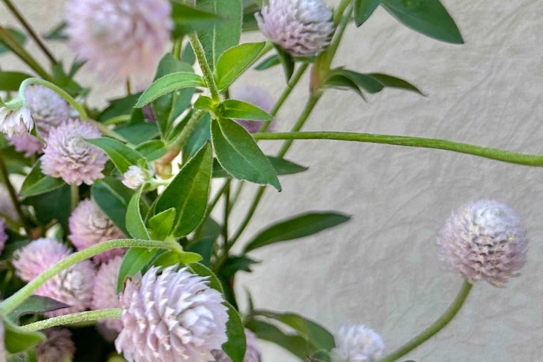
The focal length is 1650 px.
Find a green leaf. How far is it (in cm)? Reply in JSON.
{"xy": [297, 228], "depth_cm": 52.4}
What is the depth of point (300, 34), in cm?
45.3
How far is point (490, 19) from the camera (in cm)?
70.5
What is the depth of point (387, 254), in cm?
71.3
